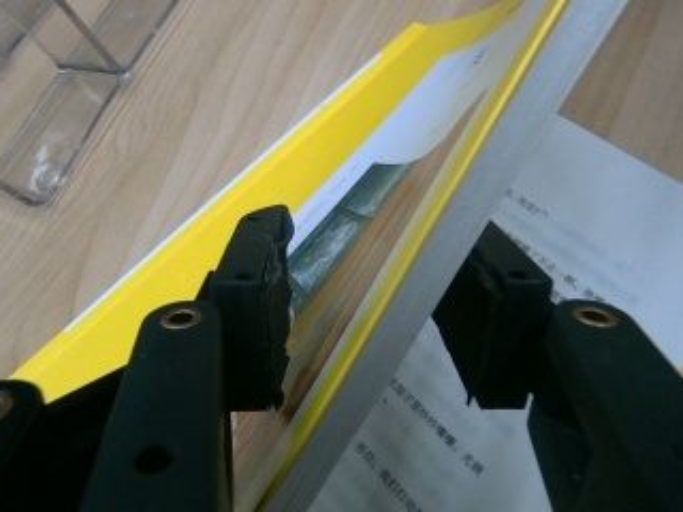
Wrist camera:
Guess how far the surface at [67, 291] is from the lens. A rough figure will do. 190 millimetres
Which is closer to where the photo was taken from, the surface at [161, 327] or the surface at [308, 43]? the surface at [161, 327]
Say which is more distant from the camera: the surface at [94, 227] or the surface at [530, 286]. the surface at [94, 227]
